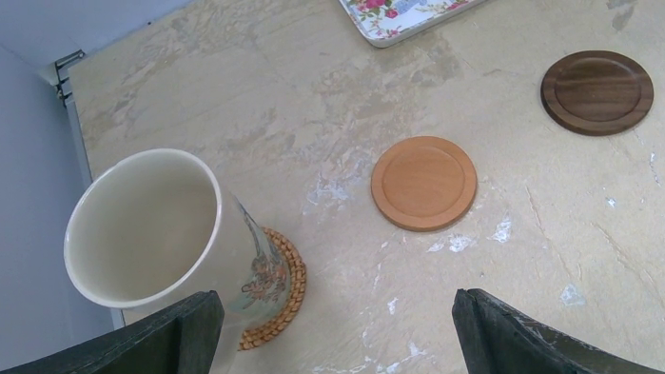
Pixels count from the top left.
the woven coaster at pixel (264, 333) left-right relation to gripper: left
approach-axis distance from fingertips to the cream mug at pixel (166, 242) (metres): 0.11
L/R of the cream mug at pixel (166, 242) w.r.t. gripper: left
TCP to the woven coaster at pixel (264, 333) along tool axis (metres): 0.08
